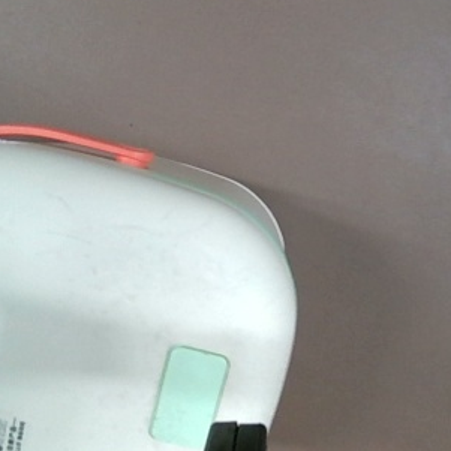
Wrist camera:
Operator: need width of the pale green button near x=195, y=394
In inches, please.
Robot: Approx. 1.1 inches.
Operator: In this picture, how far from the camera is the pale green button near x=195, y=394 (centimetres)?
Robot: Approx. 24.1 centimetres.
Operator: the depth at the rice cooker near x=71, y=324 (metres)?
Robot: Approx. 0.234 metres.
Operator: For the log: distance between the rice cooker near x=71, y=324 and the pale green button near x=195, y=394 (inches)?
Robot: Approx. 2.3 inches.
